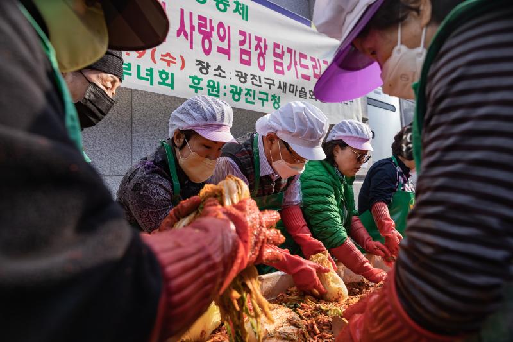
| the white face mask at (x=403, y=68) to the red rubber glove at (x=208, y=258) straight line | 0.5 metres |
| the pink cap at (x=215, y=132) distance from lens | 1.7 metres |
